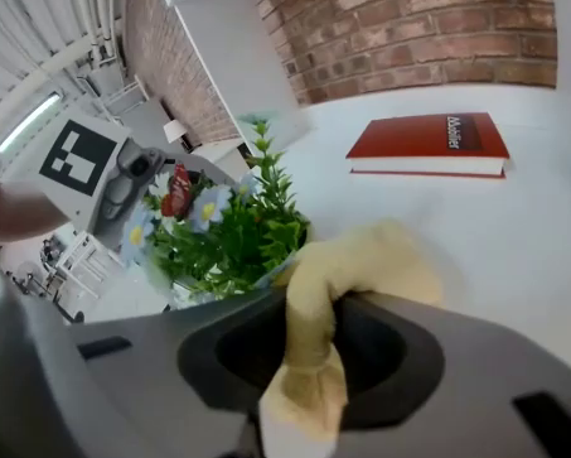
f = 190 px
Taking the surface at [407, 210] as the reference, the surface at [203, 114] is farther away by 1107 mm.
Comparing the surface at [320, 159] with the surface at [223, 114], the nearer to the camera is the surface at [320, 159].
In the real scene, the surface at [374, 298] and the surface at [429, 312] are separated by 27 mm, point to point.
